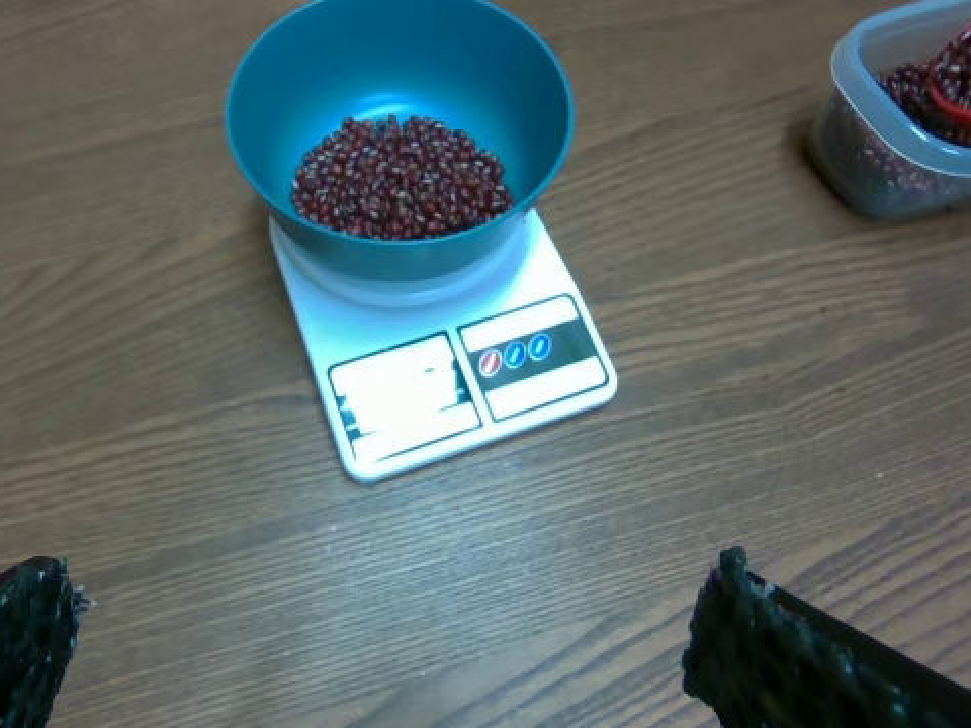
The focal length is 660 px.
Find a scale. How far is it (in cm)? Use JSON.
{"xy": [458, 356], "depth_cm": 34.9}
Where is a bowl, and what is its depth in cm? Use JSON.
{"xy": [363, 59], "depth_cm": 37.2}
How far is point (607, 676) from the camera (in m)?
0.30
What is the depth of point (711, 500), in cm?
33.7
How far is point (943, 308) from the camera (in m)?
0.39
